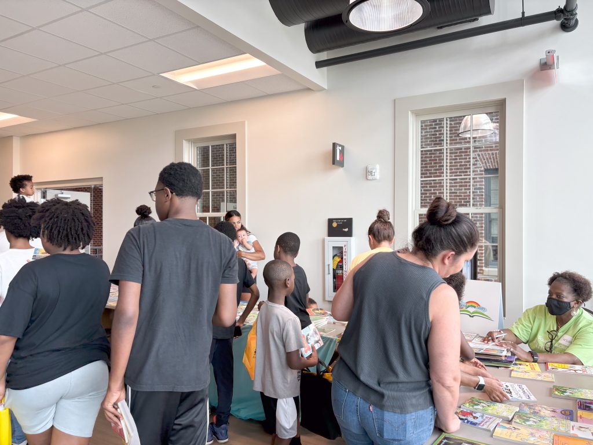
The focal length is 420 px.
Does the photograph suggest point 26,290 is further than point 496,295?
No

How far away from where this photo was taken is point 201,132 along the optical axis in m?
5.79

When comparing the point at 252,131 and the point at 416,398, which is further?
the point at 252,131

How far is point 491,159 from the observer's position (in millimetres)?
4172

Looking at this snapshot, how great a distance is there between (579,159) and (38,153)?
26.1 ft

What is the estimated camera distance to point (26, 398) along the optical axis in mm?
1775

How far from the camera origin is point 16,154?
300 inches

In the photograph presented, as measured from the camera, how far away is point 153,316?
5.22ft

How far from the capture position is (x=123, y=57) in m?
4.05

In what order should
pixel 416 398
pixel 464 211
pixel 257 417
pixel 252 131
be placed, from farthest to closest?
pixel 252 131 → pixel 464 211 → pixel 257 417 → pixel 416 398

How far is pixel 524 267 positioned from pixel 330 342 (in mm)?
2089

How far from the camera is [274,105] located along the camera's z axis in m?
5.22

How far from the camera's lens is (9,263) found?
7.40ft

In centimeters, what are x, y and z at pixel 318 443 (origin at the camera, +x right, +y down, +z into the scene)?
(15, 154, 296)

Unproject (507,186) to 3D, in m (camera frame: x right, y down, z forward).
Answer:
(1.96, -0.33, 3.93)

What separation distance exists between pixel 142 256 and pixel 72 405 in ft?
2.81

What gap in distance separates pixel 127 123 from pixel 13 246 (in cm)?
453

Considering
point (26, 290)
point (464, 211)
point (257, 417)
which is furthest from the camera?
point (464, 211)

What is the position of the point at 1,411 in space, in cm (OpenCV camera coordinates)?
(-129, 83, 185)

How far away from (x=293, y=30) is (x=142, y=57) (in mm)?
1492

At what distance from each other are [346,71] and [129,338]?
399 centimetres

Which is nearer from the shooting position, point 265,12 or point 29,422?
point 29,422

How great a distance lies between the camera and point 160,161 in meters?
6.16
